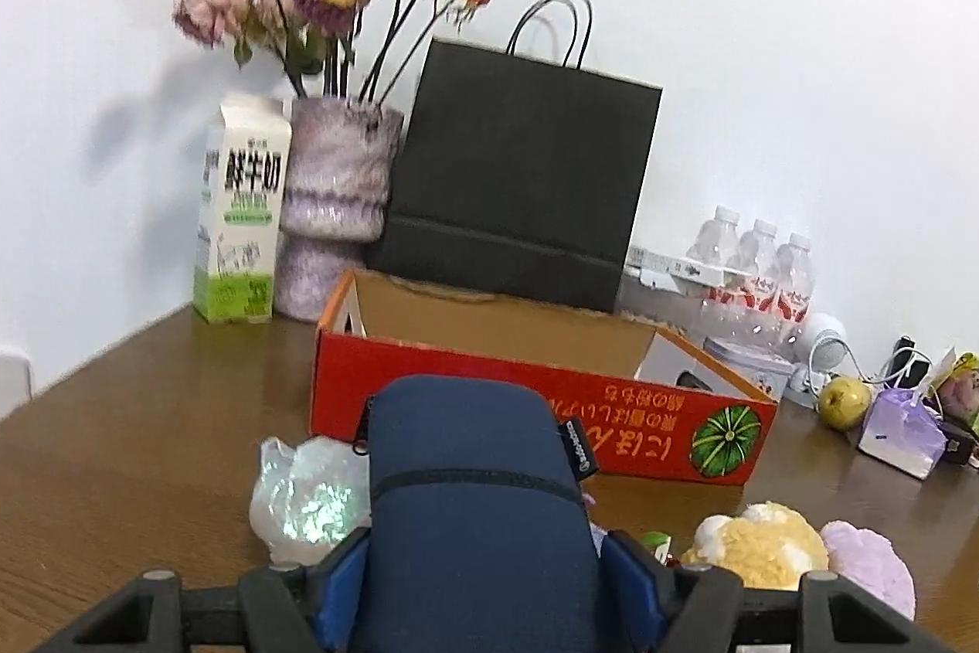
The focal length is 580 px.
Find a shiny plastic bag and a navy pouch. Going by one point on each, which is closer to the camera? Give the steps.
Shiny plastic bag: at (309, 494), depth ~ 21.6 cm
Navy pouch: at (475, 532), depth ~ 13.5 cm
Depths: 13.5 < 21.6
Closer to the camera: navy pouch
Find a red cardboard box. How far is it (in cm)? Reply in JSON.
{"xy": [618, 408], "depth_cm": 37.5}
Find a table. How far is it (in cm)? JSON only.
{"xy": [69, 486], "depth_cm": 24.1}
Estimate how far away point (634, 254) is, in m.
0.631
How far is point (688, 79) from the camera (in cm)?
64.7
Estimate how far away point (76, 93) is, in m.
0.573
